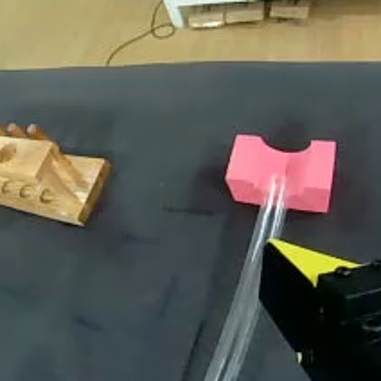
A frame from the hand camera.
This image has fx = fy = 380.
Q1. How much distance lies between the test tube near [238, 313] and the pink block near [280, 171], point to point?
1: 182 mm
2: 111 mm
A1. 2

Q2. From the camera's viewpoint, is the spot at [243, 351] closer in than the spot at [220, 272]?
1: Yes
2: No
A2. 1

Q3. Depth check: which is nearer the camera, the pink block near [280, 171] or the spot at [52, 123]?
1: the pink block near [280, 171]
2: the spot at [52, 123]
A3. 1

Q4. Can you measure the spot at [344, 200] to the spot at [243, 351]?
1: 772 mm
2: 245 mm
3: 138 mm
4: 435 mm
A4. 3

